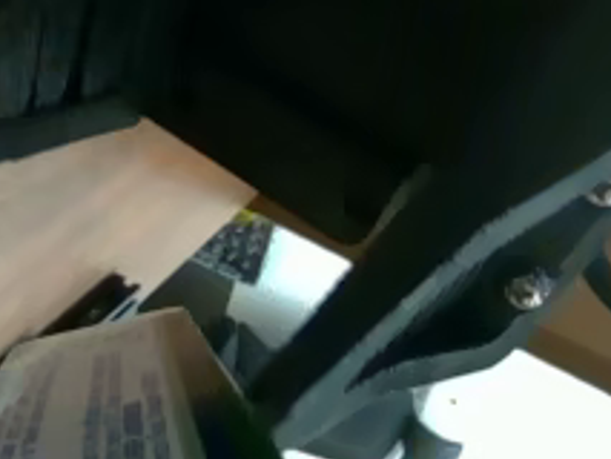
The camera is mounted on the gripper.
Q: Need depth of the surface at (x=319, y=176) from the camera. Use a full sentence.
A: The camera is separated from the surface at (x=319, y=176) by 17.2 centimeters.
Q: Need depth of the surface at (x=190, y=110) from the camera. Use a full sentence.
A: The camera is separated from the surface at (x=190, y=110) by 17.9 centimeters.
Q: Need depth of the surface at (x=391, y=357) from the camera. Use a full sentence.
A: The camera is separated from the surface at (x=391, y=357) by 13.5 centimeters.
